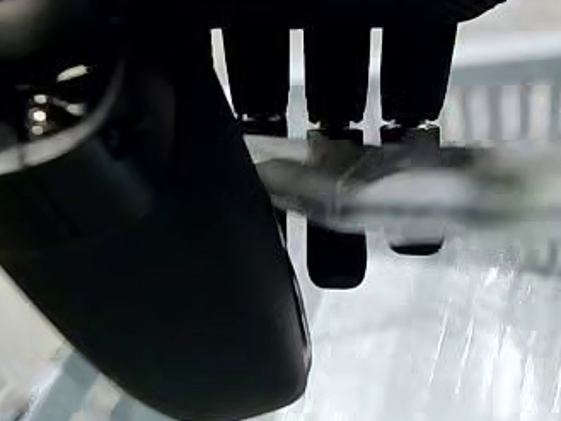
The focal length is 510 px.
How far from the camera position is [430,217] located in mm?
88

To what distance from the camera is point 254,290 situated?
0.241 ft

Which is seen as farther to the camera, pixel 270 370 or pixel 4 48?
pixel 270 370

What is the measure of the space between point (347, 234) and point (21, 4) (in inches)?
2.78

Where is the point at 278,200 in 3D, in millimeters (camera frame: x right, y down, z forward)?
(0, -2, 98)

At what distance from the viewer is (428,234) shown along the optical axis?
90 millimetres

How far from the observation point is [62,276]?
61 mm

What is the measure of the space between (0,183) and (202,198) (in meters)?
0.021

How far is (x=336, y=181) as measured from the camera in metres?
0.094

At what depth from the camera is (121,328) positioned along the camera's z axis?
68 mm

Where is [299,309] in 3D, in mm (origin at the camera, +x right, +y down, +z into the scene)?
(3, 17, 90)

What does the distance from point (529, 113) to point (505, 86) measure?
0.023 metres

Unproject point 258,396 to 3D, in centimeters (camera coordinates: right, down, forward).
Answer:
(-0.4, 3.0, 8.7)

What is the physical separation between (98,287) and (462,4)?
6.0 cm

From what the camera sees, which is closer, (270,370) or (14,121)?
(14,121)

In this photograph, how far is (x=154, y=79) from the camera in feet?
0.182

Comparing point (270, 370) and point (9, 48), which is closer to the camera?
point (9, 48)

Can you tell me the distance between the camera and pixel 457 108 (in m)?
0.320

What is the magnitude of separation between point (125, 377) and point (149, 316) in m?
0.014

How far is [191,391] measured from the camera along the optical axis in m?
0.080

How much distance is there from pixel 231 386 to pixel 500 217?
0.051m
